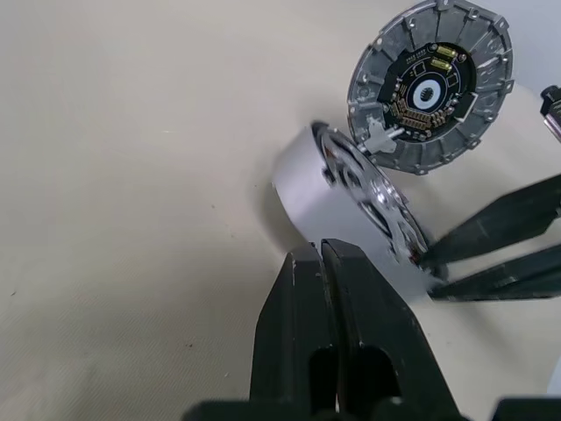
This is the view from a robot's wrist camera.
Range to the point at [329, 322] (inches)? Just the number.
2.5

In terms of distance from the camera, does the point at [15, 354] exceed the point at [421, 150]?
Nope.

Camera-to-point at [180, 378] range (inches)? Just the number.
4.2

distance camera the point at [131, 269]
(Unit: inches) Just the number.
4.8

